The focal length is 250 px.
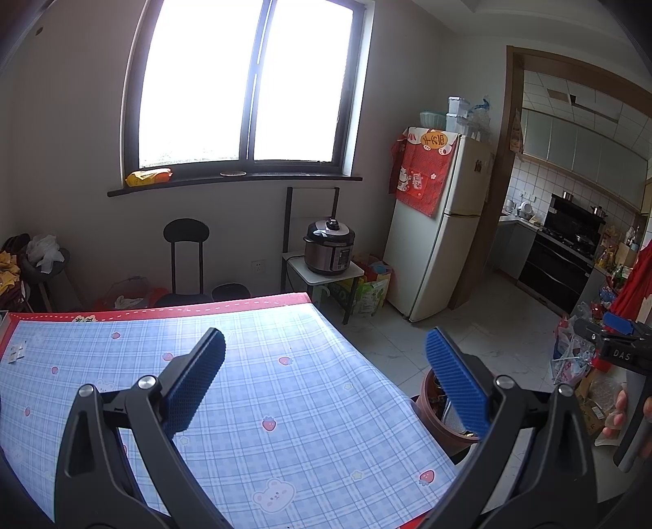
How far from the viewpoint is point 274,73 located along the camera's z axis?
118.0 centimetres

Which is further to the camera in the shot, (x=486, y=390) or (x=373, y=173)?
(x=373, y=173)

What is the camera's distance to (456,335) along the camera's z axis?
171.2cm

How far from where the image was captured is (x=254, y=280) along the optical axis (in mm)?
1646

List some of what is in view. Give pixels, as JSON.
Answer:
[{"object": "brown bowl", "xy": [430, 401]}]

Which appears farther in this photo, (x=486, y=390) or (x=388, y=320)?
(x=388, y=320)

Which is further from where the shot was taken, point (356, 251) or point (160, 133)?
point (356, 251)

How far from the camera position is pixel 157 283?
1247mm

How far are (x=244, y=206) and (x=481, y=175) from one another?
59.84 inches

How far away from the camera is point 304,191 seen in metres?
1.522

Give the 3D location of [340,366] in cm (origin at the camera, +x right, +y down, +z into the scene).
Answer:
(3.0, 22.6, 50.5)

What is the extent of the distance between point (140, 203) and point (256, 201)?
670mm

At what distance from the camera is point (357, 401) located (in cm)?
43.0

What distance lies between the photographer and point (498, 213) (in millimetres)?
1707

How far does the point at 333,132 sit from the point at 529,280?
2.895 m

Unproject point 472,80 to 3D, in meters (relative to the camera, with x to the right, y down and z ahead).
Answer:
(1.172, -1.455, 1.369)

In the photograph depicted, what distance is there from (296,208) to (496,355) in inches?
72.57

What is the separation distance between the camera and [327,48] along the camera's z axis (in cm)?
124.4
